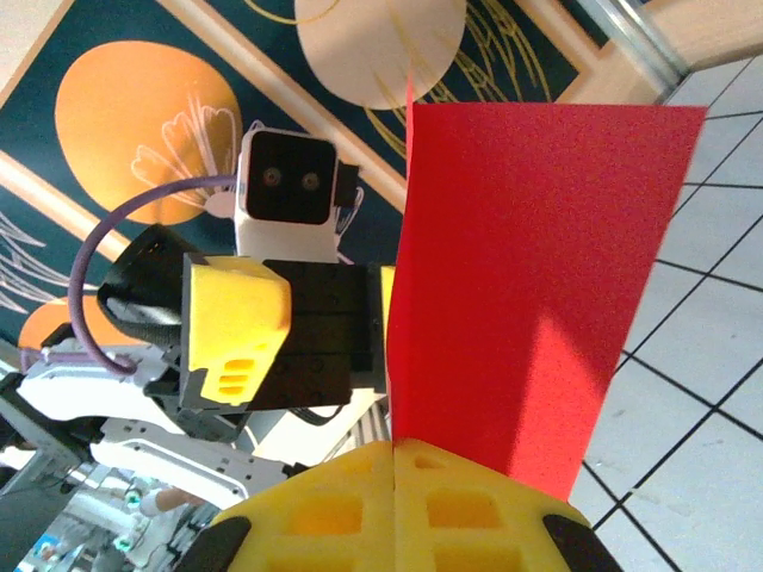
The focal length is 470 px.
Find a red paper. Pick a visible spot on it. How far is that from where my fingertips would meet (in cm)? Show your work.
Where the fingertips would meet: at (391, 464), depth ≈ 9.3 cm
Red paper: at (539, 209), depth ≈ 9.6 cm
Ahead = object depth - fingertip depth = 9.6 - 9.3 = 0.3 cm
Right of the fingertips ≈ 3.0 cm
Down from the fingertips ≈ -5.1 cm
Distance = √(ahead² + right² + down²) = √(0.3² + 3.0² + (-5.1)²) = 5.9 cm
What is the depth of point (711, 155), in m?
0.528
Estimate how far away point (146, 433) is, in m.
0.457
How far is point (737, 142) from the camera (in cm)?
50.7
